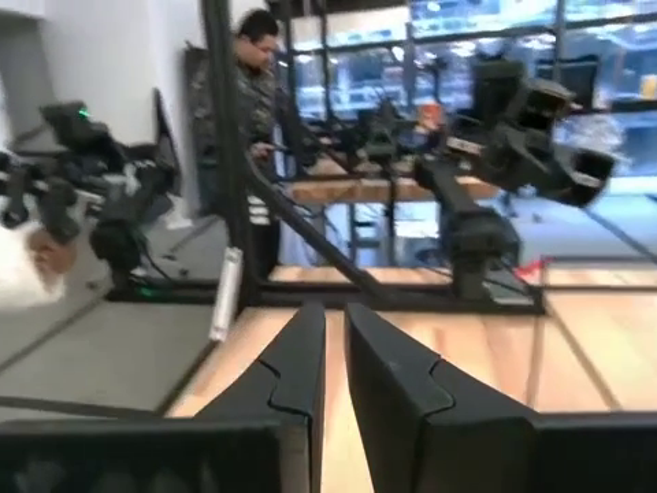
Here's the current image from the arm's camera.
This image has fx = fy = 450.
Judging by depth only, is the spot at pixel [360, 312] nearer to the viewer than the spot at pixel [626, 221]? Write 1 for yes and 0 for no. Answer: 1
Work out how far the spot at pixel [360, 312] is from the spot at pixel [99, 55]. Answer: 4.39 metres
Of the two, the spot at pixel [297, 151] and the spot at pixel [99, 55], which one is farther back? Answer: the spot at pixel [99, 55]
